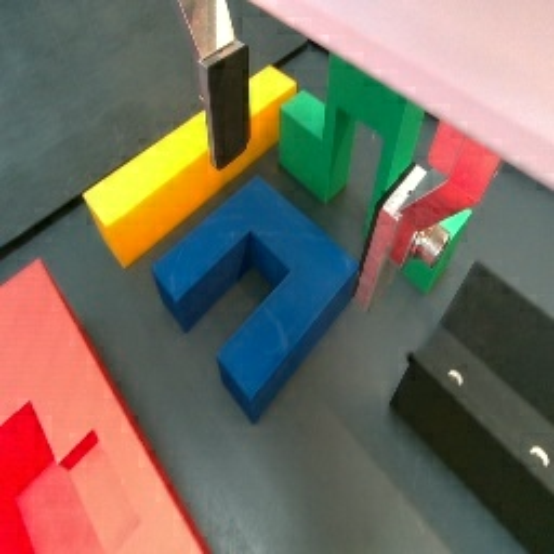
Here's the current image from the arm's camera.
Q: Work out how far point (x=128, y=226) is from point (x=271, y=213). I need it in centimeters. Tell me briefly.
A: Roughly 10.6 cm.
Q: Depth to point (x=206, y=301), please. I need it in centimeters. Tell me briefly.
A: I'd say 24.1 cm.
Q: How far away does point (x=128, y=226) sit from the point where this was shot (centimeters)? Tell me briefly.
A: Approximately 25.0 cm.
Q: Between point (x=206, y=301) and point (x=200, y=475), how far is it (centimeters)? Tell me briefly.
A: Somewhere around 8.6 cm.
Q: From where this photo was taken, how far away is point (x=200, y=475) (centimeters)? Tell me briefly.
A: Depth: 19.5 cm.
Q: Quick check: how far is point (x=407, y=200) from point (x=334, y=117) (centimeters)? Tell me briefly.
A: It's about 16.6 cm.
